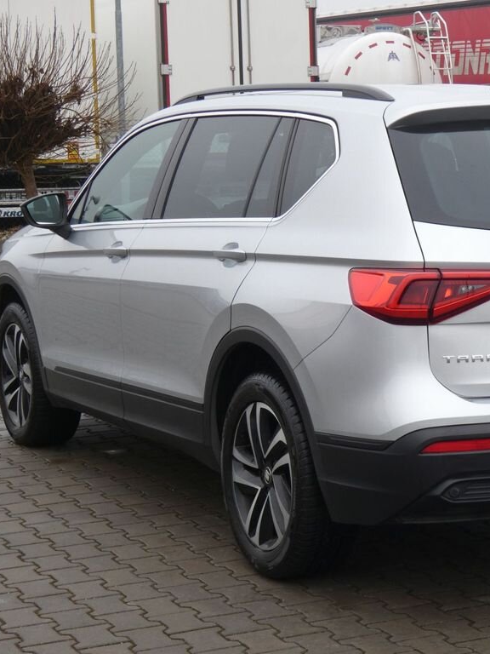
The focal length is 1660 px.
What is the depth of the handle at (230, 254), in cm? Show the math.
Endpoints: (213, 254), (247, 256)
Physical span: about 11.3 cm
Apparent span = sqrt((247 - 213)^2 + (256 - 254)^2) = 34 px
Distance from the camera = focal length * physical span / apparent span = 1660 * 11.3 / 34 = 551.7 cm
